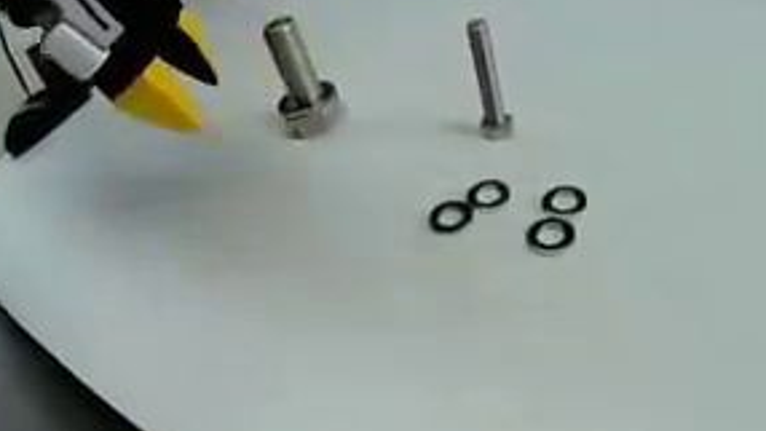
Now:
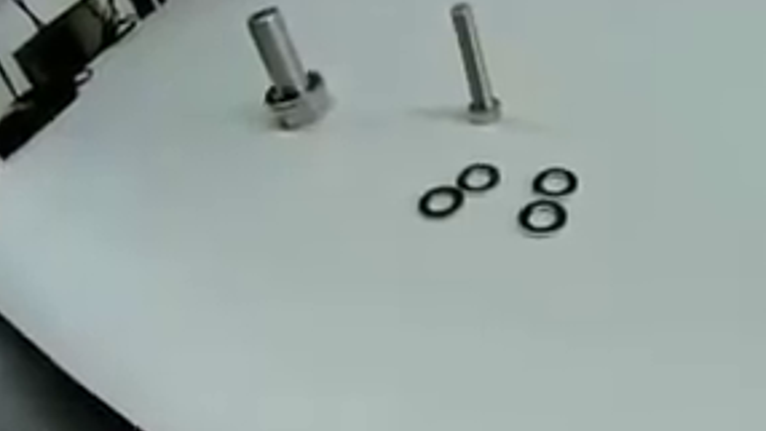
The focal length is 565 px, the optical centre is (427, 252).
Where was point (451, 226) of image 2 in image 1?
[460, 240]
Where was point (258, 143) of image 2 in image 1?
[270, 152]
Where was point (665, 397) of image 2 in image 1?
[668, 417]
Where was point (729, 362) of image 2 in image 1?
[733, 384]
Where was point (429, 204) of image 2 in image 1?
[439, 219]
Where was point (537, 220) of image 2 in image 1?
[545, 237]
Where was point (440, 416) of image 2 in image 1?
[444, 429]
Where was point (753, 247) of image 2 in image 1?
[760, 269]
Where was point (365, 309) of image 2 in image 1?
[373, 321]
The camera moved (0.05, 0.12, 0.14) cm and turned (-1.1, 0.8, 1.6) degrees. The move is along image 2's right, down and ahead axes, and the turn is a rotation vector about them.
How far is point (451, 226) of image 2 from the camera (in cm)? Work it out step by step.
Same point in image 1: (460, 240)
Lens distortion: small
Corrected for the turn = (460, 240) rotated by (1.1, -0.8, -1.6) degrees = (452, 228)
Shift in y = 228 - 226 = 2 px, too small to triangulate
Depth by eye ≈ 23.2 cm
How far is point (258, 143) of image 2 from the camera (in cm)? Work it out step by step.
Same point in image 1: (270, 152)
Lens distortion: too large to triangulate
Depth by eye ≈ 31.3 cm
